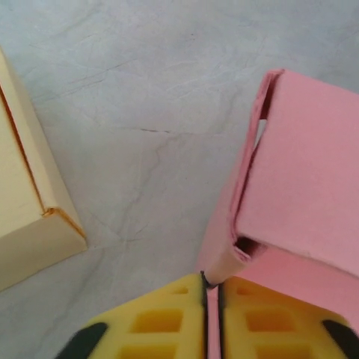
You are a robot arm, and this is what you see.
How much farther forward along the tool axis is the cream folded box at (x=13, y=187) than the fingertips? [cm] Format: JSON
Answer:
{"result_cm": 3.4}
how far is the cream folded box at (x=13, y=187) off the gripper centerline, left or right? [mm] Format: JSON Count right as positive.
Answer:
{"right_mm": -78}
